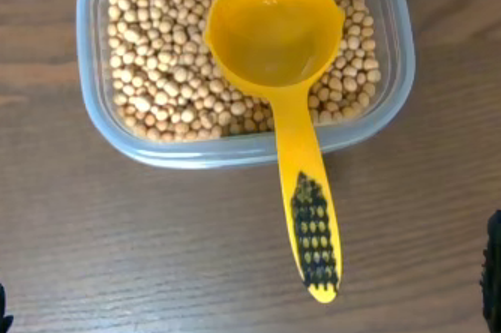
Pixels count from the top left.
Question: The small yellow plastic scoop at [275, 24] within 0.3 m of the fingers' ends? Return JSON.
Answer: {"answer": true}

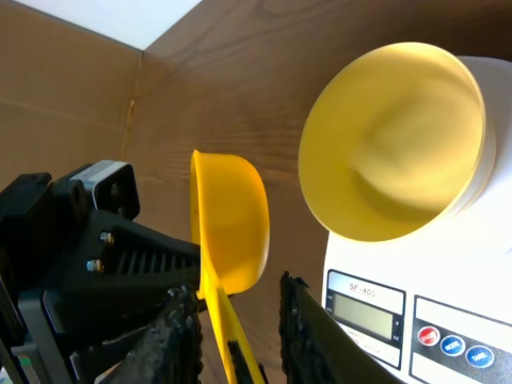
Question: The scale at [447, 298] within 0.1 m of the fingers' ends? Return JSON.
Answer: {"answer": false}

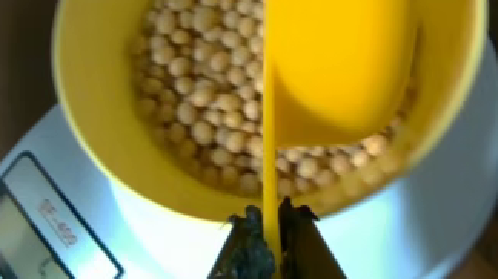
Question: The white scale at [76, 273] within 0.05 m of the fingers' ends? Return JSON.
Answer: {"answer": false}

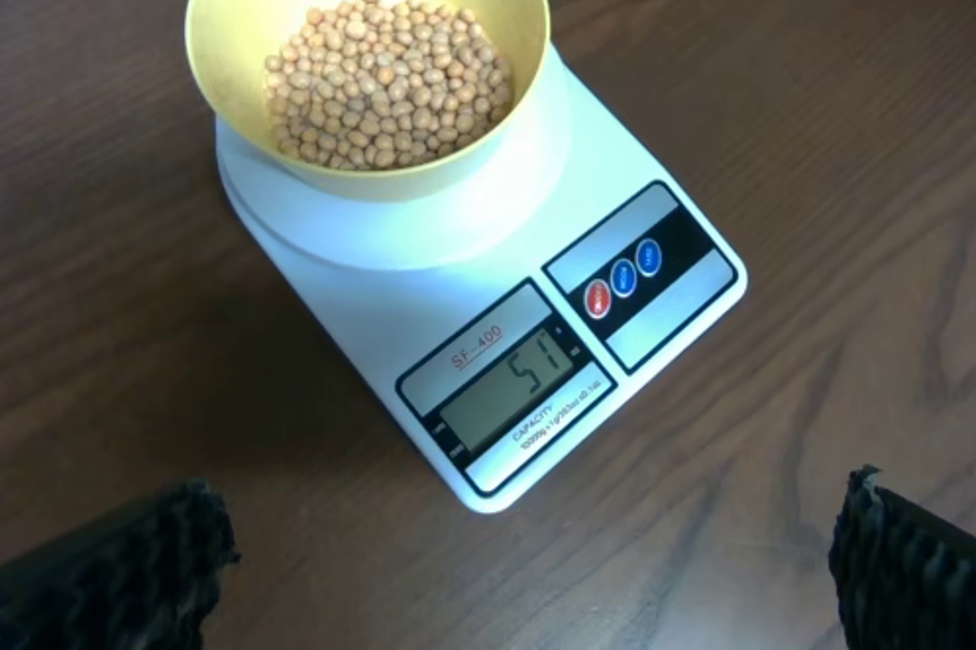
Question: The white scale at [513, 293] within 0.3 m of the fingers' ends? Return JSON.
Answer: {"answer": true}

